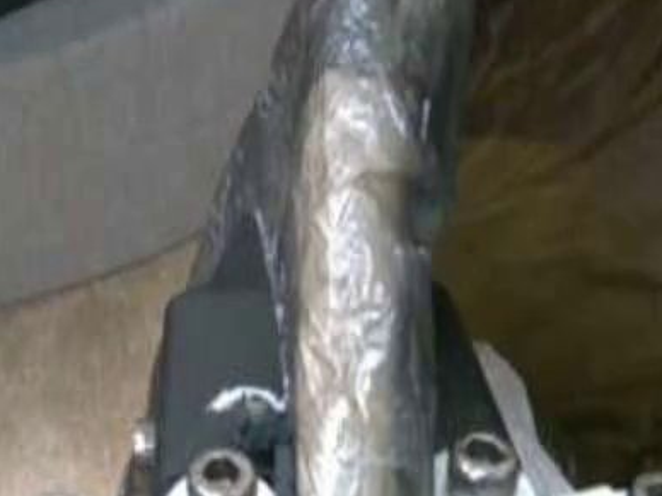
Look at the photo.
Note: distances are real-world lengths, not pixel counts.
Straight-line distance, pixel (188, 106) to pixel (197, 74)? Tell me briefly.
The distance separating pixel (188, 106) and pixel (197, 74) is roughly 18 millimetres.
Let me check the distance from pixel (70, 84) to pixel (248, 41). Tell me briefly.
Between pixel (70, 84) and pixel (248, 41), the distance is 115 millimetres.
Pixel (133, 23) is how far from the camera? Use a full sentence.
Seen from the camera, pixel (133, 23) lies at a depth of 474 millimetres.
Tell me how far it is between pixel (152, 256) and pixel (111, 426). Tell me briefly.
The distance from pixel (152, 256) to pixel (111, 426) is 104 millimetres.
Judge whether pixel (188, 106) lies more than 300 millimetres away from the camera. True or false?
true
